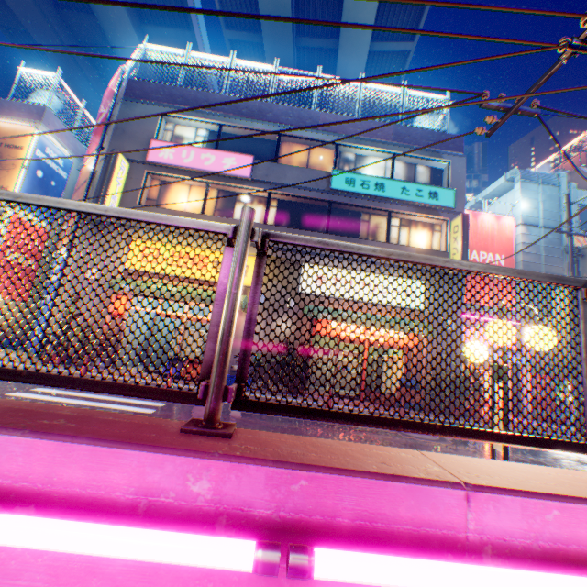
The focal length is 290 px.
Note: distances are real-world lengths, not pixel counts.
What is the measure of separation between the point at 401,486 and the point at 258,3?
28439mm

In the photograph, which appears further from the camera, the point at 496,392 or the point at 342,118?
the point at 342,118

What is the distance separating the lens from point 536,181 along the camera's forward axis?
51.4 ft

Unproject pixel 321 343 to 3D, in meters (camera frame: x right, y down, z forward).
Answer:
(1.45, 2.59, 15.23)

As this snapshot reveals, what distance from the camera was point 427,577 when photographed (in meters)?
1.04

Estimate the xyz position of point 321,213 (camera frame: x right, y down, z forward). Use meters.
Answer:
(1.31, -3.75, 13.70)

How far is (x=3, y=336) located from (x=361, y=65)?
91.9 feet

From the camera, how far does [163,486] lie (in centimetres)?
123

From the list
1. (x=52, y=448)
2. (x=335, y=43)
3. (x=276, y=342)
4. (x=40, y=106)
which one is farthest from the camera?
(x=335, y=43)

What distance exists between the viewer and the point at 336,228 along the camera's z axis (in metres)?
13.6

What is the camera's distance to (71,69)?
88.8ft

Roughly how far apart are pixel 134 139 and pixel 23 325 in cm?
1228

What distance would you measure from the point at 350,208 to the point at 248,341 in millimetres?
12872

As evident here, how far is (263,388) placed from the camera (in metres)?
11.6

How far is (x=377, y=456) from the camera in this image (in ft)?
5.06

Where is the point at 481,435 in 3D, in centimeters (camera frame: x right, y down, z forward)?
(118, 89, 184)

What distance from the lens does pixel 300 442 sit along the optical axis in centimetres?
160

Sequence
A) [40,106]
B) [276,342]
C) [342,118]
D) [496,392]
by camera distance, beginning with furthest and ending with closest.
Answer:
1. [40,106]
2. [342,118]
3. [276,342]
4. [496,392]

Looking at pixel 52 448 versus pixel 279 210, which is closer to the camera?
pixel 52 448

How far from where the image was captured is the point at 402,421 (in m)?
1.82

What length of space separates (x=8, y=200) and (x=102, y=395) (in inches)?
280

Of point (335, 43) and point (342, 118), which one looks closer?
point (342, 118)

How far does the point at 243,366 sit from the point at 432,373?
12.1 metres
